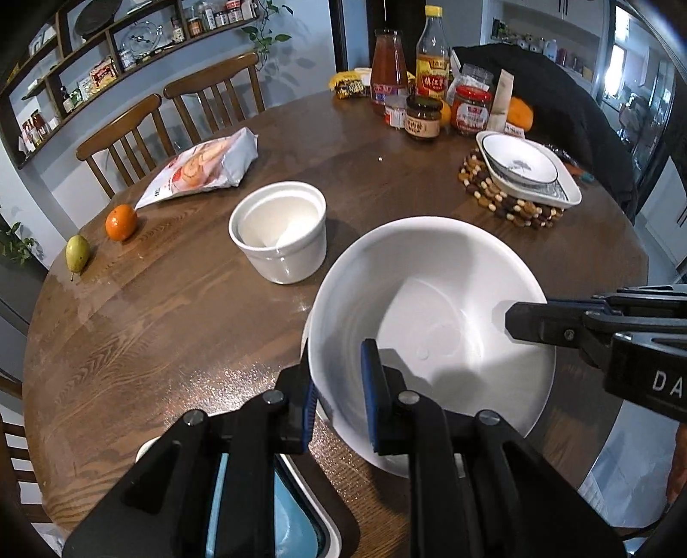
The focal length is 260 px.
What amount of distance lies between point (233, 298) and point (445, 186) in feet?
0.94

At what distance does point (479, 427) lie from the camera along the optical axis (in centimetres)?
6.2

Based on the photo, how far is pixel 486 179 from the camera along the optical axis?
0.27m

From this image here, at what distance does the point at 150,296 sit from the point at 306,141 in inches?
13.39

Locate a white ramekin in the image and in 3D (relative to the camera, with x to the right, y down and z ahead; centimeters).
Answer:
[279, 232], at (-6.5, -4.8, 25.6)

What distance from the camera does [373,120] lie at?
434 millimetres

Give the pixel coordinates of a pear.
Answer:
(77, 253)

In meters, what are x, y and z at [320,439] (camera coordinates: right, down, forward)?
(-0.018, 0.116, 0.166)

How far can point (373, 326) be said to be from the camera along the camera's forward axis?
5.29 inches

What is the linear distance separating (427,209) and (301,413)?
267 millimetres

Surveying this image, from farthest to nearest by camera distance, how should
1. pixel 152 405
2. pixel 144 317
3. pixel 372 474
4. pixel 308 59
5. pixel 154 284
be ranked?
pixel 308 59
pixel 154 284
pixel 144 317
pixel 152 405
pixel 372 474

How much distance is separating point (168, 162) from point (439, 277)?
0.58m

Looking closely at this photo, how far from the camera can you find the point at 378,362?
3.85 inches

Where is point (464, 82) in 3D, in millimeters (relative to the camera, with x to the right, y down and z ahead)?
(246, -408, 387)

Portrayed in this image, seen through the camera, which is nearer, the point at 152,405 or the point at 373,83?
the point at 152,405

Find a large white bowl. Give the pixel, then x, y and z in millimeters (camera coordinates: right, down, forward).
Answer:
(430, 318), at (47, 21, 139)

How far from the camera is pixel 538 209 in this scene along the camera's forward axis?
0.795 feet

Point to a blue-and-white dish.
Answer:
[293, 526]

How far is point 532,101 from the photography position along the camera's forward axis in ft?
1.12

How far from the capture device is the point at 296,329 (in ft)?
0.71

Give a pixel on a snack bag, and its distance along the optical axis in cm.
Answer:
[206, 165], 29.7 cm

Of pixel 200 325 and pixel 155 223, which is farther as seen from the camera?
pixel 155 223
